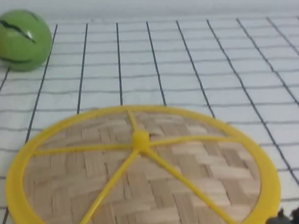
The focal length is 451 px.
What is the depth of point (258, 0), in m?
0.758
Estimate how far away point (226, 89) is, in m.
0.529
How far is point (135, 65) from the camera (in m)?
0.596
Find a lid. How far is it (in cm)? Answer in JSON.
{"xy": [143, 193], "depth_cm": 33.2}
